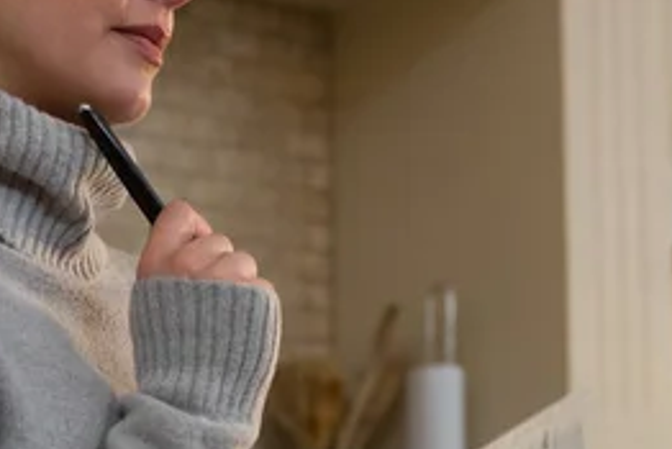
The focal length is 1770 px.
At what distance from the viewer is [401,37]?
3131mm

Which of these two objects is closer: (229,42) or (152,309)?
(152,309)

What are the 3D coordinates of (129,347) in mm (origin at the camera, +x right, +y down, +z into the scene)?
(-137, 82, 1171)

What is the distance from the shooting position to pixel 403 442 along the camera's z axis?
2930 mm

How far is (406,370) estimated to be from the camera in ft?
9.84

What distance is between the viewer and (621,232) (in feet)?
9.62

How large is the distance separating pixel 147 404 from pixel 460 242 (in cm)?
204

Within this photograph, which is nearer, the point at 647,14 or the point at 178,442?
the point at 178,442

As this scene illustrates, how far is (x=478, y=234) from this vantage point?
2.98 m

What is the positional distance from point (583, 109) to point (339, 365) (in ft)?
2.05

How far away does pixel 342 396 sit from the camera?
2.97m

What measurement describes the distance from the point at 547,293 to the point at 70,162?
6.00ft

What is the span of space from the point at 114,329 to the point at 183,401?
0.57 feet

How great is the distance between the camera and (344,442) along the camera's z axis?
2.93 metres

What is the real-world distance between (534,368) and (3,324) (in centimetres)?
194

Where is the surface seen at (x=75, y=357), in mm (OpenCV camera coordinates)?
(-155, 79, 1048)

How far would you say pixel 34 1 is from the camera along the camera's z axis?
1.10 m

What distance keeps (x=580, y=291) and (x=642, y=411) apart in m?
0.26

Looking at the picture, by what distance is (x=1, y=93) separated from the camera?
1.08m

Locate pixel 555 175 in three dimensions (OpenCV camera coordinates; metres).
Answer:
(0.36, -0.08, 2.87)

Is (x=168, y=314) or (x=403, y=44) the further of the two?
(x=403, y=44)
